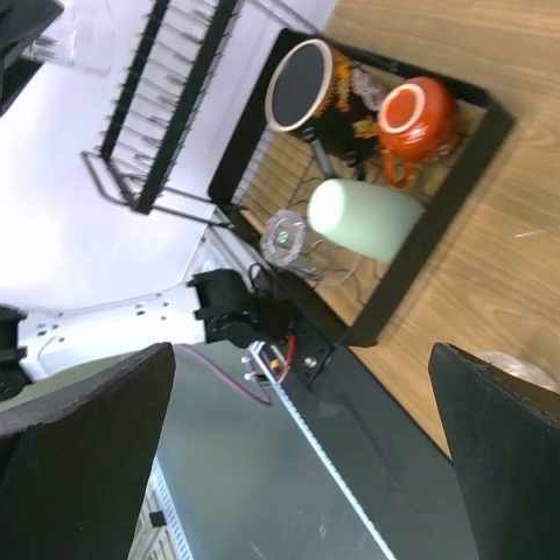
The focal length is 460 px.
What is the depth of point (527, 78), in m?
0.450
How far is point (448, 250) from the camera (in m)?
0.486
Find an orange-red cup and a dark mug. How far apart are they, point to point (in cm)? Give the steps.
Orange-red cup: at (418, 111), depth ≈ 44.0 cm
Dark mug: at (324, 99), depth ≈ 47.0 cm
Difference across the image ≈ 9.2 cm
Depth difference = 47.0 - 44.0 = 3.0 cm
Distance = √(difference across the image² + depth difference²) = √(9.2² + 3.0²) = 9.7 cm
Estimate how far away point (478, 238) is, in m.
0.462
